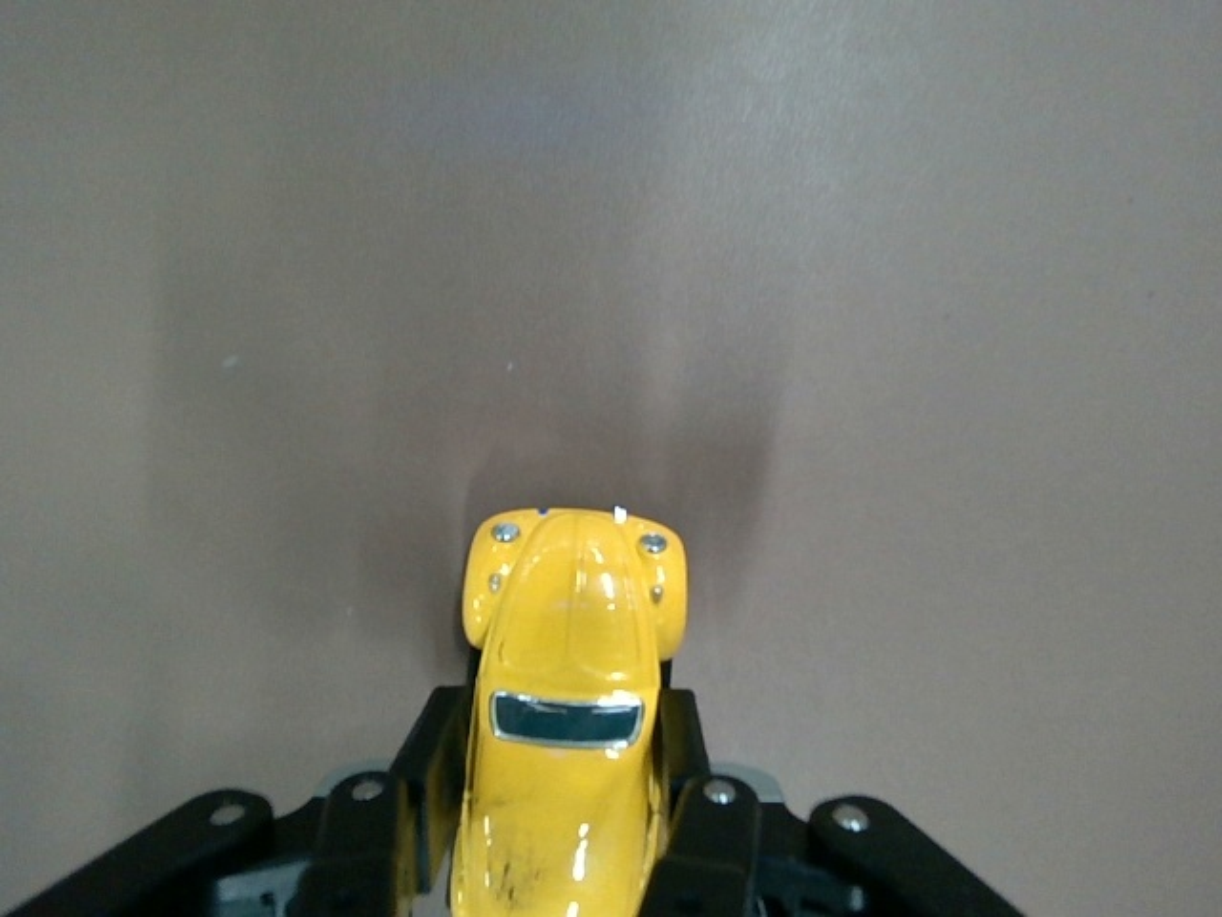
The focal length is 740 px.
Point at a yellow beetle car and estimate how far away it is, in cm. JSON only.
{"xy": [575, 593], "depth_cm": 14.1}
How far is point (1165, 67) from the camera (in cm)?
17.1
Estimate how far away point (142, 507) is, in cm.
16.8
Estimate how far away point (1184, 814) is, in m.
0.185
